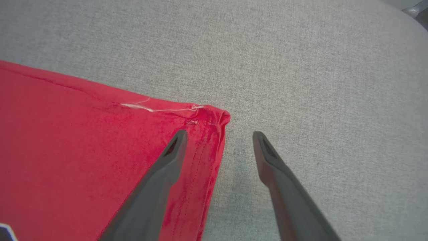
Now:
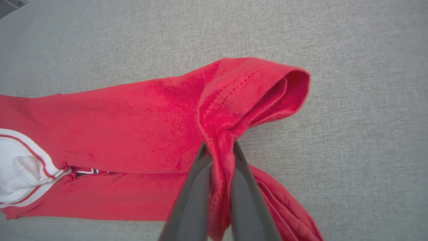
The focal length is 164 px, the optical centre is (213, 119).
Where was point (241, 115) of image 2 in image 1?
moved
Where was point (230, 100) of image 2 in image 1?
moved
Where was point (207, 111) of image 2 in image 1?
moved
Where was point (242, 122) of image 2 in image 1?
moved
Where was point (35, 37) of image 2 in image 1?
out of view
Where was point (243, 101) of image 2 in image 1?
moved
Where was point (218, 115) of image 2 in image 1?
moved
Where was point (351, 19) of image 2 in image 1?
[343, 213]
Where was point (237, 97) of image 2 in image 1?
moved
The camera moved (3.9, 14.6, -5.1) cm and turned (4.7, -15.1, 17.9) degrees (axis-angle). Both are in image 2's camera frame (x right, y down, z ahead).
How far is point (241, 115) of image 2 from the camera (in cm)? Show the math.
Same point in image 1: it moved, so can't triangulate
Depth ≈ 8.5 cm
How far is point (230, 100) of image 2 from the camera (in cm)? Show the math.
Same point in image 1: it moved, so can't triangulate
Depth ≈ 8.4 cm
